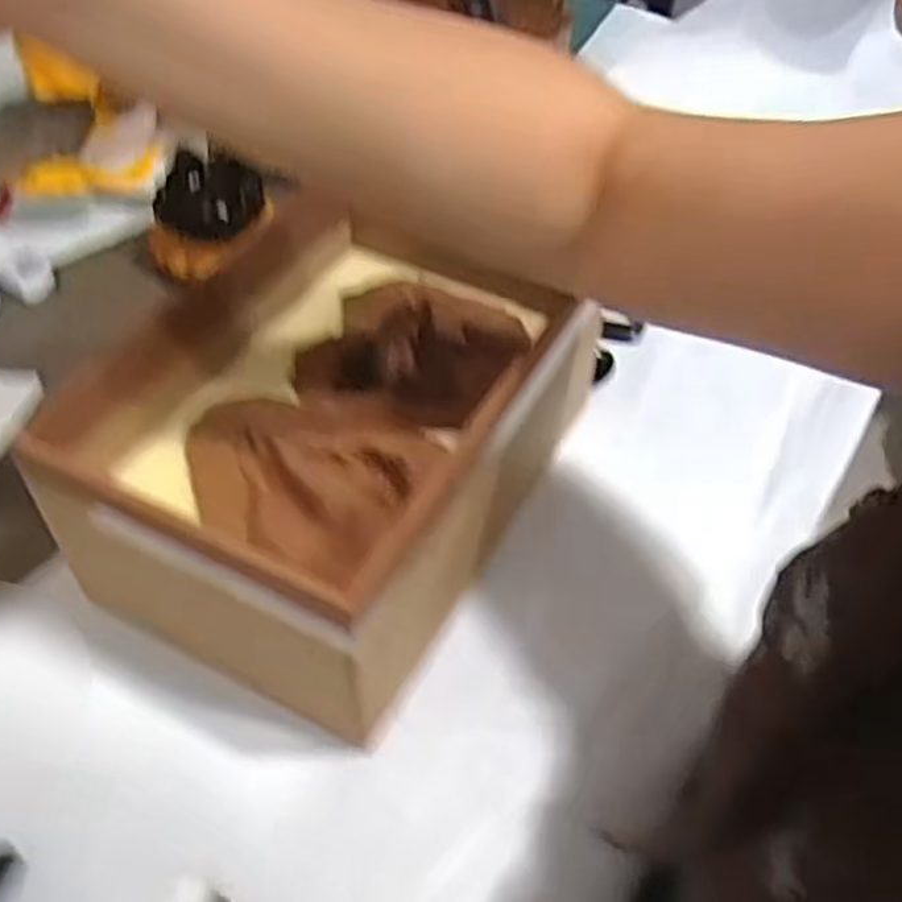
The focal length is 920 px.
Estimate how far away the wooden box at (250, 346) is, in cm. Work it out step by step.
Edges: (418, 245), (161, 640)
Physical span ~ 25.1 cm
Apparent span = sqrt((418 - 161)**2 + (640 - 245)**2) = 471 px
Depth = focal length * physical span / apparent span = 920 * 25.1 / 471 = 49.0 cm
